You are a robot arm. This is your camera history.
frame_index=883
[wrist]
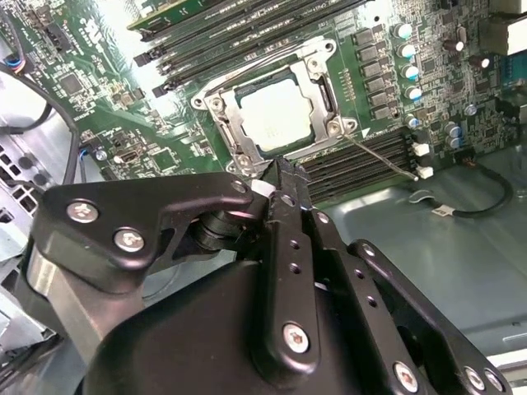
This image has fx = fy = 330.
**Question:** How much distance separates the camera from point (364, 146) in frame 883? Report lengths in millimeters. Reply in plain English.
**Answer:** That's 240 mm.

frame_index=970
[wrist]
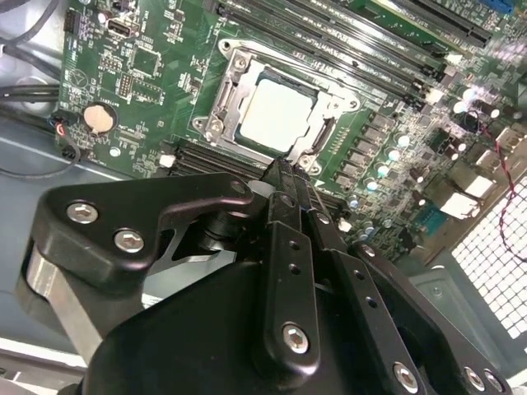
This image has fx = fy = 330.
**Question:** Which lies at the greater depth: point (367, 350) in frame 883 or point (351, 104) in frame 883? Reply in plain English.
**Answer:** Point (351, 104) in frame 883 sits farther back.

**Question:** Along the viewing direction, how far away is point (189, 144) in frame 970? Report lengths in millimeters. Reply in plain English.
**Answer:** Its depth is about 241 mm.

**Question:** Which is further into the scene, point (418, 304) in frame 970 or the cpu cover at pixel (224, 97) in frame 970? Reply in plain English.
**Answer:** Looks like the cpu cover at pixel (224, 97) in frame 970.

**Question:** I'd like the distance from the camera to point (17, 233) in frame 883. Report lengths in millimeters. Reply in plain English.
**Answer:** About 185 mm.

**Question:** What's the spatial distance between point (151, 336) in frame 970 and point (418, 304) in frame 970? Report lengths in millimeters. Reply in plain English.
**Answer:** About 79 mm.

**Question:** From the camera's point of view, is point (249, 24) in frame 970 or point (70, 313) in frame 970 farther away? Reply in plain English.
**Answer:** I'd go with point (249, 24) in frame 970.

